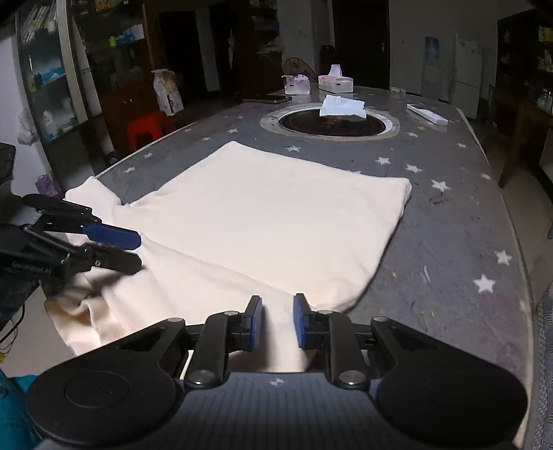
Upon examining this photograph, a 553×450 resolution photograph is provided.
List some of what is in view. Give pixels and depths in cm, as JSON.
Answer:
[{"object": "remote", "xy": [427, 114], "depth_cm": 52.5}, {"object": "red stool", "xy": [145, 130], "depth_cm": 170.8}, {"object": "tissue pack", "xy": [342, 107], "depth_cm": 58.3}]

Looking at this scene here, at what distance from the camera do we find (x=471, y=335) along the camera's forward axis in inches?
5.48

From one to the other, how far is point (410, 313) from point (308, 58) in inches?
172.75

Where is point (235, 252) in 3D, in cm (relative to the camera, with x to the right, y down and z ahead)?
(-3.5, 1.0, 21.8)

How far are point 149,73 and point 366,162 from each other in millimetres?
2422

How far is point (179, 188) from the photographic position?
309mm

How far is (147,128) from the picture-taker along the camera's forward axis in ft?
5.59

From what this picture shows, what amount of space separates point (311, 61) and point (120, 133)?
3189mm

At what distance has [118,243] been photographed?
0.692 feet

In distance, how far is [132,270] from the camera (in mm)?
194

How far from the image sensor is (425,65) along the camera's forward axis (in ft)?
10.16

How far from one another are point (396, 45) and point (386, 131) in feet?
15.05

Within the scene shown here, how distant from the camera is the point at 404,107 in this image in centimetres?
62.2

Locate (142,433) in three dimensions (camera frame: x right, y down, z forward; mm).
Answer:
(-26, 38, 34)

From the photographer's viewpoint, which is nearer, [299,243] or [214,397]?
[214,397]

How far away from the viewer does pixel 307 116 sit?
21.59 inches

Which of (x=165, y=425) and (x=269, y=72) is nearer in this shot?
(x=165, y=425)

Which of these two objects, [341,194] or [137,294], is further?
[341,194]
